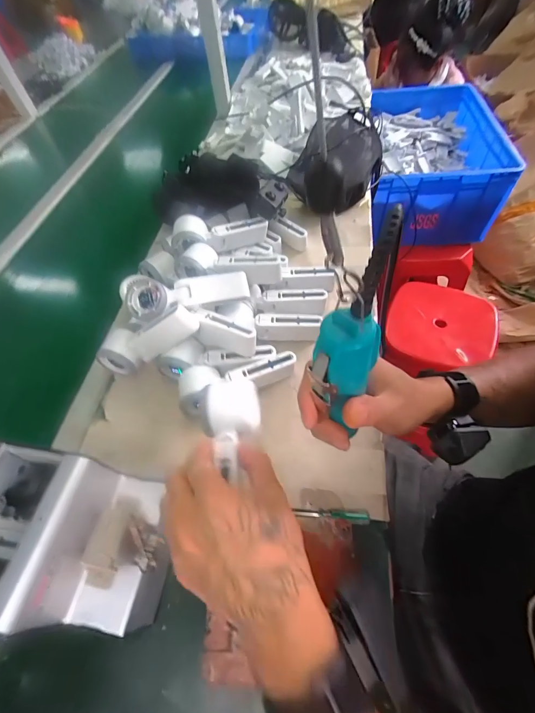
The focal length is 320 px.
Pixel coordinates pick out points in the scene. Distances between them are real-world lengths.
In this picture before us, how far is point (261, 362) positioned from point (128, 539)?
9.75 inches

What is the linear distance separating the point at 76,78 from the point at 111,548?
5.229 feet

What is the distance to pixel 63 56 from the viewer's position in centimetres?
129.8

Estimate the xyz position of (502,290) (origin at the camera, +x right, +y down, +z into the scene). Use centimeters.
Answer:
(98.5, -27.9, 134.8)

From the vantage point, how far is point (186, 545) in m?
0.221

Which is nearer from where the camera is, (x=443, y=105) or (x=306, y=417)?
(x=306, y=417)

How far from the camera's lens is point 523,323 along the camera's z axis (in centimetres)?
120.5

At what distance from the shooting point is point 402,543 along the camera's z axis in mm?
460

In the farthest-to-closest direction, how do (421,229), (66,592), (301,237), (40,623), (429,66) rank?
(429,66) > (421,229) > (301,237) > (66,592) > (40,623)

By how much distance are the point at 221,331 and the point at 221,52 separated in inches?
32.83

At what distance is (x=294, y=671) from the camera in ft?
0.644

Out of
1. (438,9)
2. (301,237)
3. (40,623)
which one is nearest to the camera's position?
(40,623)

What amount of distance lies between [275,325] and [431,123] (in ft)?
3.527

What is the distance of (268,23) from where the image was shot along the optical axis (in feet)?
3.992

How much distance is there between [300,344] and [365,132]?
54.8 centimetres

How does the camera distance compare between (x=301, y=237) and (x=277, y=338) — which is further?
(x=301, y=237)

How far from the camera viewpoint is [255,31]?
1.218 m

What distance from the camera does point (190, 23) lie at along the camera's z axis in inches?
47.63

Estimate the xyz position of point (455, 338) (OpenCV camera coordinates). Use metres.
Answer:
(0.464, -0.044, 0.796)

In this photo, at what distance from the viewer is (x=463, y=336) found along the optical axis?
79.3 centimetres

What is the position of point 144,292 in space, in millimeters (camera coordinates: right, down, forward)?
(-168, -87, 441)

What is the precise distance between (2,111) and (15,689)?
1.472 metres

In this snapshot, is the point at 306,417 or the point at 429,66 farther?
the point at 429,66
